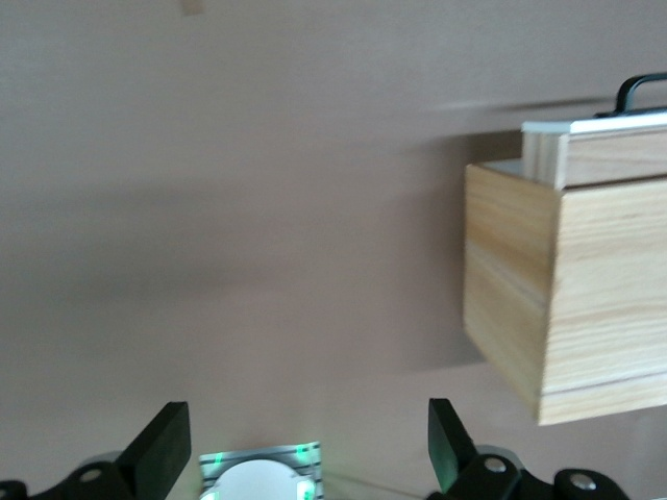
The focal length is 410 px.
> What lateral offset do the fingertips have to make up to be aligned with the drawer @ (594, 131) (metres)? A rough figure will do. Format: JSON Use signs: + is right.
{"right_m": 0.24}
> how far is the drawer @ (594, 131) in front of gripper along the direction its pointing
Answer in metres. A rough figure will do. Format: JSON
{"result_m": 0.20}
